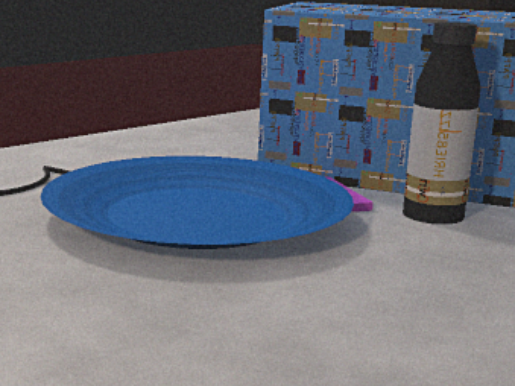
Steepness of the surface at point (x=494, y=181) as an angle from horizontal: 90 degrees
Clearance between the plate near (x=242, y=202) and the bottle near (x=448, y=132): 46 millimeters
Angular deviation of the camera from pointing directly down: 74 degrees
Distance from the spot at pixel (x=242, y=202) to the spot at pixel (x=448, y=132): 164 millimeters
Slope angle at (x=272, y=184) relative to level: 19 degrees
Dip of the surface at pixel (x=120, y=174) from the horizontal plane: 19 degrees
